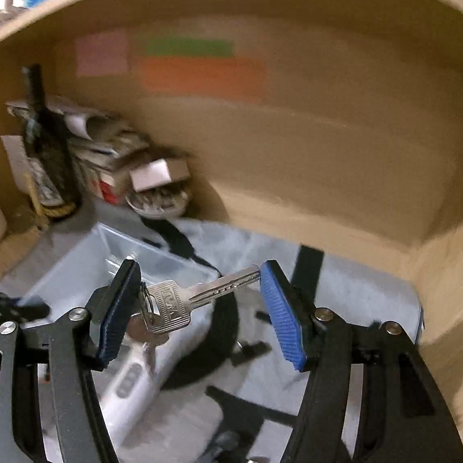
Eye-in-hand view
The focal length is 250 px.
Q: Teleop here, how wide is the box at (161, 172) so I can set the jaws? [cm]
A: Close to 4.0 centimeters.
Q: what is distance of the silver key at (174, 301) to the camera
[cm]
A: It's 11.2 centimeters away.
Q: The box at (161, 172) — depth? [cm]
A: 37.5 centimeters or so.
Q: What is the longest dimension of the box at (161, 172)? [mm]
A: close to 95 millimeters
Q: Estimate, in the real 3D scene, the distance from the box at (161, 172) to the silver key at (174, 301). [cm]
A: About 28.3 centimeters, straight-line.
